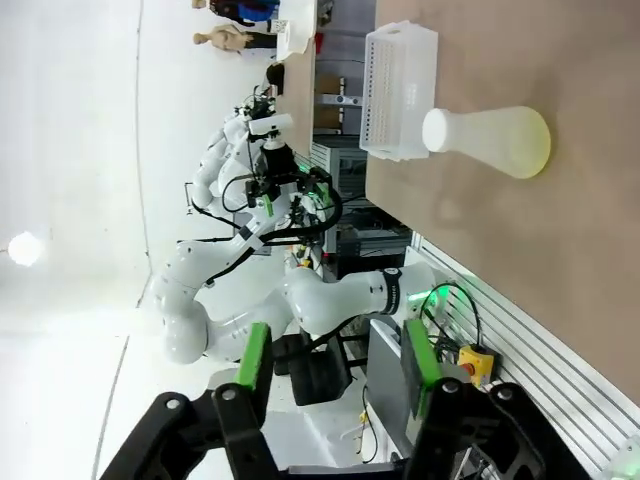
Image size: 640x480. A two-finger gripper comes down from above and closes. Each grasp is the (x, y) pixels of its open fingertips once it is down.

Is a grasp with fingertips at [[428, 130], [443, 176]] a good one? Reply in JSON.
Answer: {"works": false, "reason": "misses"}

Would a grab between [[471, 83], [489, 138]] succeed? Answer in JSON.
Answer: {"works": false, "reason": "misses"}

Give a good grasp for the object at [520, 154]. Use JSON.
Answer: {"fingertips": [[452, 164], [461, 101]]}

